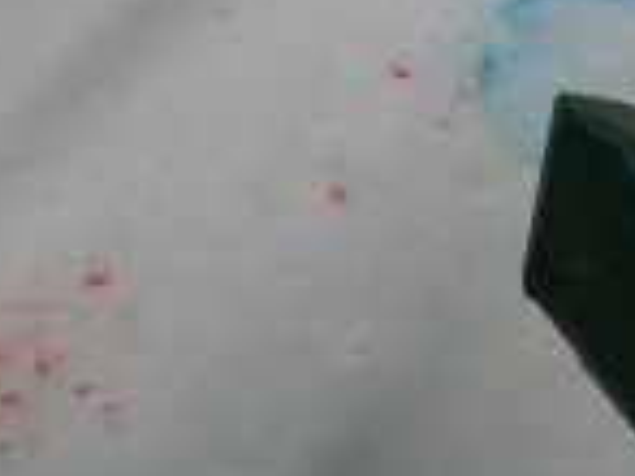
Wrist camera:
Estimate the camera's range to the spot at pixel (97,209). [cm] 17.5cm
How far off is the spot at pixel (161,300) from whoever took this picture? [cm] 16.4cm
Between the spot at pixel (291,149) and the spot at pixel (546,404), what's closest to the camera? the spot at pixel (546,404)
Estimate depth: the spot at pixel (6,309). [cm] 16.6cm
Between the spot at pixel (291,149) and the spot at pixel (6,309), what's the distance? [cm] 6.1cm
